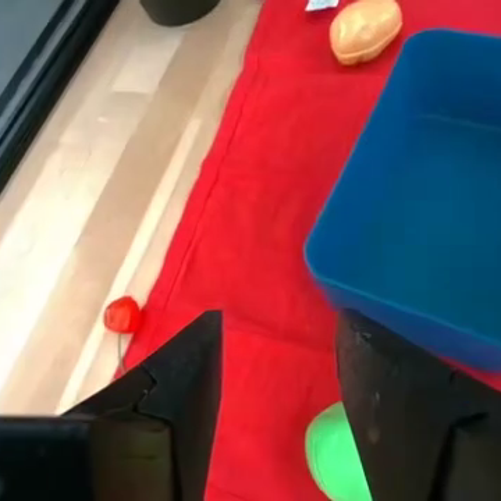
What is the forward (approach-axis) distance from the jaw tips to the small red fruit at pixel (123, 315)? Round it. 16 centimetres.
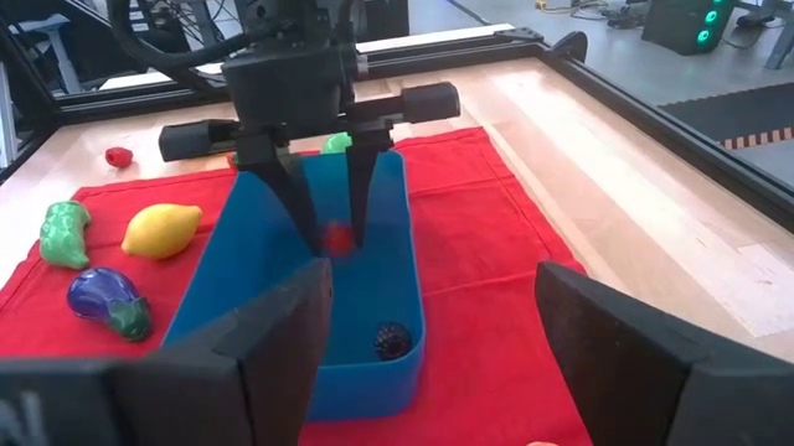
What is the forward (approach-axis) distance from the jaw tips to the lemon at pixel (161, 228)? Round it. 20 centimetres.
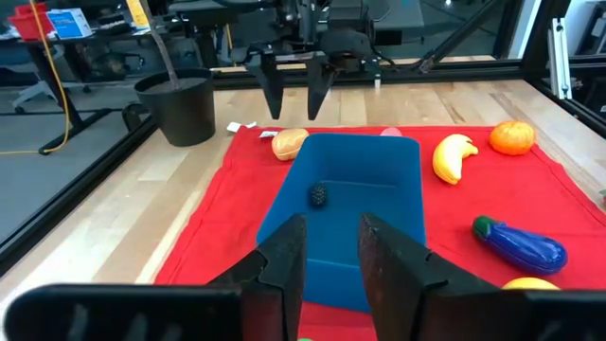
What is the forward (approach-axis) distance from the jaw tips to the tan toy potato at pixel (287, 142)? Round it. 32 centimetres.
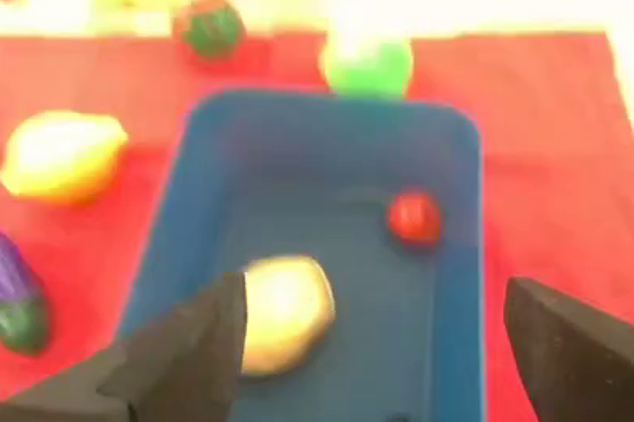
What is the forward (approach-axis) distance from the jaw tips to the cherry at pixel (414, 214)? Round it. 14 centimetres.
